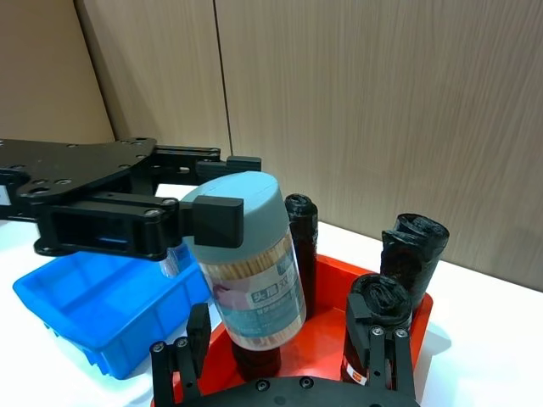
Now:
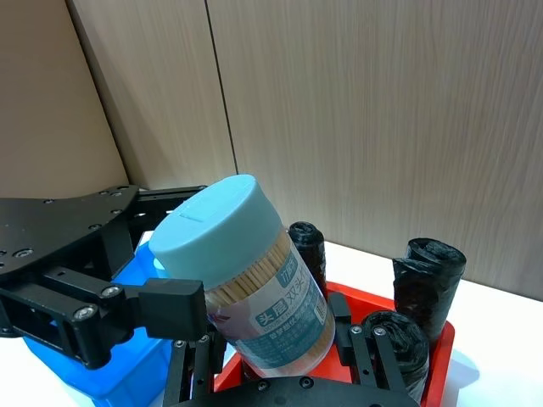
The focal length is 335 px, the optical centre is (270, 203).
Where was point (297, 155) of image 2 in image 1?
[292, 133]
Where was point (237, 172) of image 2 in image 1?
[232, 149]
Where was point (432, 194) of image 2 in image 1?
[420, 177]
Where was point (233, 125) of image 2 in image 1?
[231, 99]
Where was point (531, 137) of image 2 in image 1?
[516, 127]
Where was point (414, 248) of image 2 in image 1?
[402, 222]
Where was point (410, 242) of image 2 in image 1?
[399, 217]
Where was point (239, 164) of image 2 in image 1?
[234, 141]
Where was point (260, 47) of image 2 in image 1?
[263, 23]
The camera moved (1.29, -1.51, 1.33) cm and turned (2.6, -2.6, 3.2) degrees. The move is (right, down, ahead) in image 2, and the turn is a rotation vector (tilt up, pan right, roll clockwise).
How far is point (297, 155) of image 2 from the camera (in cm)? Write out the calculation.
Same point in image 1: (292, 133)
Lens distortion: small
Without the rotation = (292, 133) rotated by (-2.6, 2.6, -3.2) degrees = (304, 147)
Parallax in y = 147 − 155 = -8 px, too small to triangulate
Depth by eye ≈ 54.5 cm
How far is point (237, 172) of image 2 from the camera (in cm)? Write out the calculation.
Same point in image 1: (232, 149)
Lens distortion: small
Without the rotation = (232, 149) rotated by (-2.6, 2.6, -3.2) degrees = (245, 166)
Parallax in x = 245 − 237 = 8 px, too small to triangulate
Depth by eye ≈ 64.8 cm
